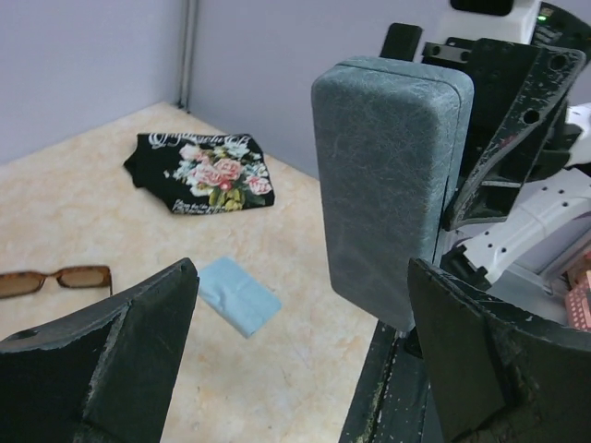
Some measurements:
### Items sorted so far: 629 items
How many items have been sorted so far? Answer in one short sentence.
So far, 629 items have been sorted.

### how far forward must the claw go to be level with the case located at (388,185)
In metres, please.
0.045

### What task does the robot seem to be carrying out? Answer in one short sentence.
It seems to be handling or moving a grey box-shaped object above the table.

### what's the side-to-side gap from the fingers to the case located at (388,185)
In metres, please.
0.041 right

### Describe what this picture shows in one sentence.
A wrist-camera view shows dark gripper fingers over a light tabletop with sunglasses, a black floral item and a light blue flat item, while a grey box-shaped object stands out in front of another robot arm on the right.

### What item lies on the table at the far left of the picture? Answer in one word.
Sunglasses

